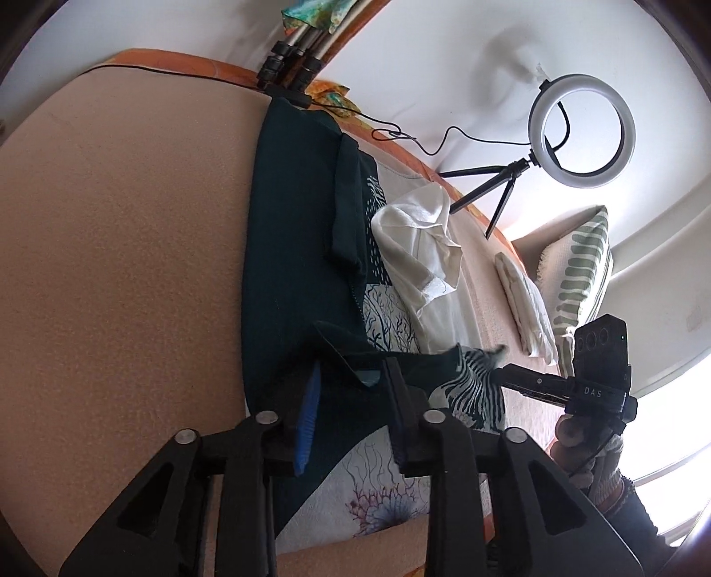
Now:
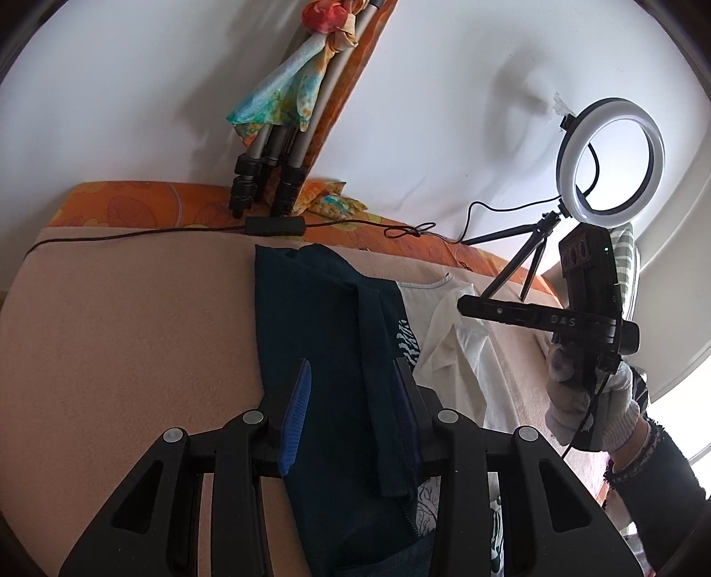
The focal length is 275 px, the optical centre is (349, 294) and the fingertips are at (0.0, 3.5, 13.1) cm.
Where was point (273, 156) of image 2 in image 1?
[302, 48]
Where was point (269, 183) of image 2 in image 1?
[290, 73]
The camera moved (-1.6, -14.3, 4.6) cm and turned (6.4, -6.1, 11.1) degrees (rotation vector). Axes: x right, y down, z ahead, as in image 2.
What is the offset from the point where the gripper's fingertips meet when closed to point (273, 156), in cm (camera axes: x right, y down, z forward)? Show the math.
In image 1: (302, 48)
Lens distortion: too large to triangulate
Estimated depth ~ 25.0 cm
Right of the camera ~ -7.9 cm
Down from the camera ~ -14.2 cm
Offset = (right, down, depth) - fingertips = (-7.9, -14.2, 25.0) - (0.0, 3.5, 13.1) = (-7.9, -17.7, 11.9) cm
Is that point where the fingertips would close? no
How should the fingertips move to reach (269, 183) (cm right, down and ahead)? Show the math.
In image 1: (290, 73)
Lens distortion: too large to triangulate
Estimated depth ~ 28.3 cm
Right of the camera ~ -9.1 cm
Down from the camera ~ -12.5 cm
Offset = (right, down, depth) - fingertips = (-9.1, -12.5, 28.3) - (0.0, 3.5, 13.1) = (-9.1, -16.0, 15.2) cm
Is that point where the fingertips would close? no
